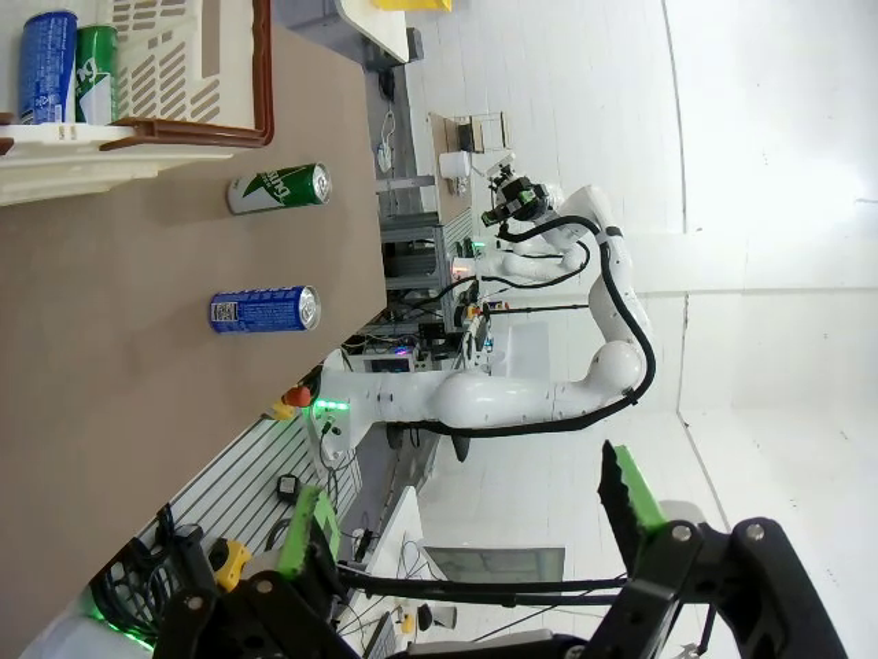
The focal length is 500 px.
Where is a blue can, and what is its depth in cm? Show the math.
Pixel: (264, 309)
Edges: (264, 290), (265, 331)
Span in the image = √((265 − 264)² + (331 − 290)²) = 41 px
Physical span ≈ 4.8 cm
Depth = focal length × physical span / span in the image = 500 × 4.8 / 41 = 58.5 cm
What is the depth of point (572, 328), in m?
4.248
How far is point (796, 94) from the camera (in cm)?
312.7
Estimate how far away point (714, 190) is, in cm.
369.8
